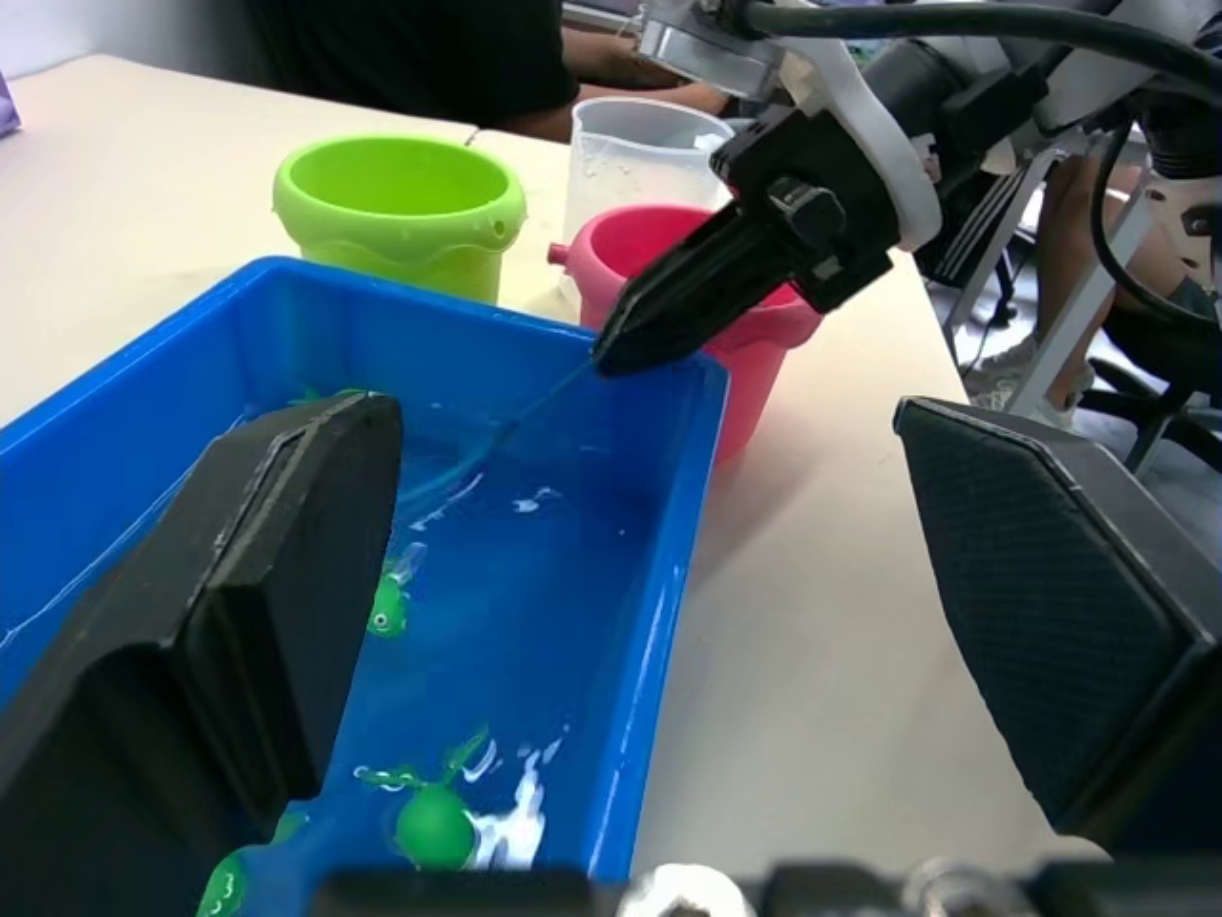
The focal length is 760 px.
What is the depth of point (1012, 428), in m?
0.078
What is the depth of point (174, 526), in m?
0.061
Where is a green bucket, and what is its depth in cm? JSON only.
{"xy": [440, 195], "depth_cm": 38.0}
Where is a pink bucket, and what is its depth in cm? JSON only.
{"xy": [621, 239], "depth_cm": 32.5}
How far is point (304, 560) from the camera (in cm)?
6.4
